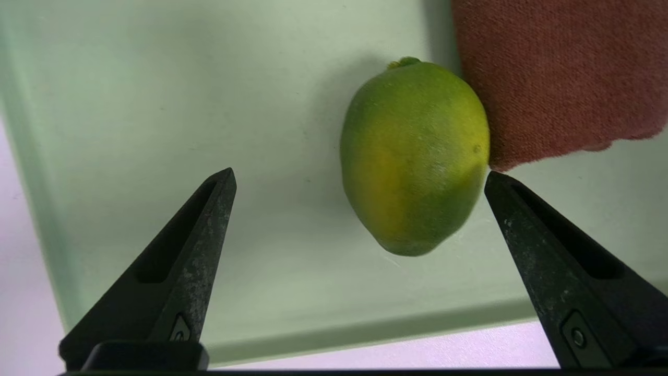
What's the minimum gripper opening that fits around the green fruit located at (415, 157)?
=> 0.067 m
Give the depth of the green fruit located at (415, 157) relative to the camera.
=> 0.125 m
